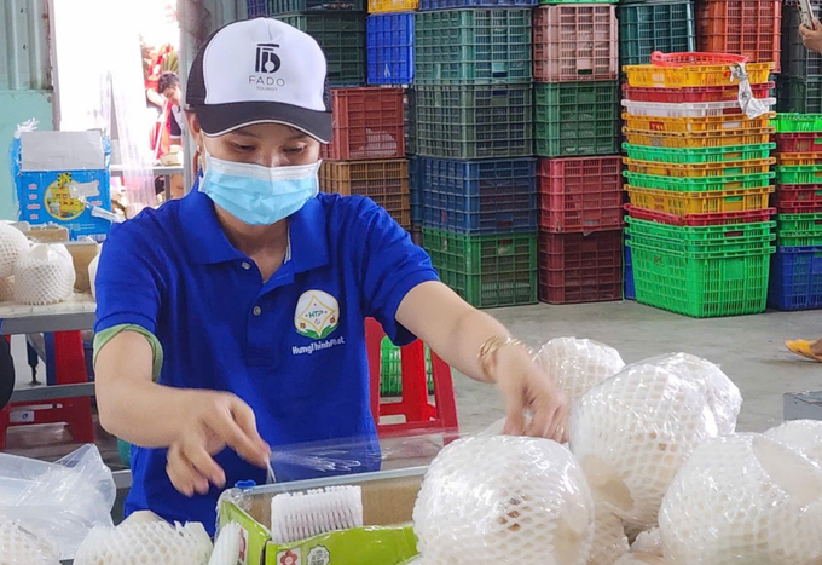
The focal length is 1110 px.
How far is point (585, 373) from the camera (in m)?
1.386
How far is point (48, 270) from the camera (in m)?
3.773
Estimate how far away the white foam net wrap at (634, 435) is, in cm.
113.8
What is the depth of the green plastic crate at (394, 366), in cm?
558.2
